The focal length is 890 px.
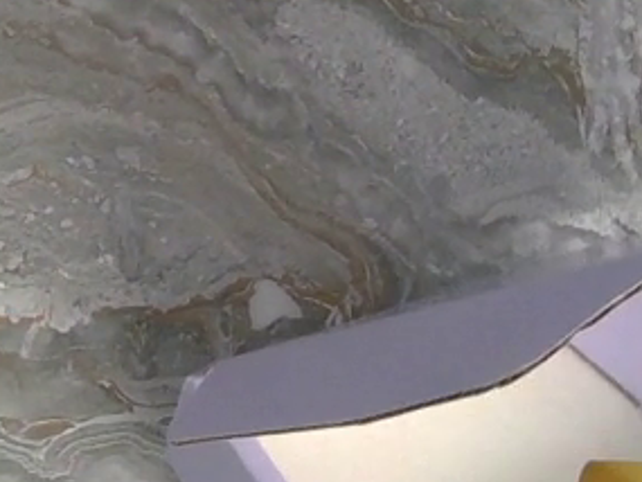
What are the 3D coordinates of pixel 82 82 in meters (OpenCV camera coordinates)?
(-0.086, -0.058, 0.310)

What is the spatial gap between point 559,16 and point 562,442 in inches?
8.29

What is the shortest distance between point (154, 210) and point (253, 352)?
2.43 inches

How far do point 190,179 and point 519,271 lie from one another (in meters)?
0.16

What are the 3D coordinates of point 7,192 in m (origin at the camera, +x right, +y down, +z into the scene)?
(-0.106, -0.016, 0.289)

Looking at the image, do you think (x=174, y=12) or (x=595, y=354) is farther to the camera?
(x=595, y=354)

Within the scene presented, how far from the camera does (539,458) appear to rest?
0.33m

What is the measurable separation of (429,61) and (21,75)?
0.597ft

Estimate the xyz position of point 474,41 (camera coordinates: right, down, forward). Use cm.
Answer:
(6.9, -9.1, 41.3)

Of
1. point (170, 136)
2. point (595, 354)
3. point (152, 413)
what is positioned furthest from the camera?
point (595, 354)

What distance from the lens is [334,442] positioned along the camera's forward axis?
0.967 feet

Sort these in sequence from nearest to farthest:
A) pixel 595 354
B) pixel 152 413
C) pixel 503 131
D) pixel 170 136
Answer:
1. pixel 152 413
2. pixel 170 136
3. pixel 595 354
4. pixel 503 131

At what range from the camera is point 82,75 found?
1.018 feet

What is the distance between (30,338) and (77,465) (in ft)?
0.14

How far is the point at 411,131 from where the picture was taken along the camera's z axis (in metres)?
0.38

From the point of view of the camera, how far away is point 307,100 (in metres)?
0.36

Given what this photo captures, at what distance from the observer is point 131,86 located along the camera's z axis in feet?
1.05

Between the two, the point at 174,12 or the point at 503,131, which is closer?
the point at 174,12

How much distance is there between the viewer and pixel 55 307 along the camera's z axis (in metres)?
0.29

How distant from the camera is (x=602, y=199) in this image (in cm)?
43.4

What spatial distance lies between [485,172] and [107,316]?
185 millimetres

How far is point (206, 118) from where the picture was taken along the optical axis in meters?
0.33

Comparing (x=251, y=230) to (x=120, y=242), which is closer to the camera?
(x=120, y=242)
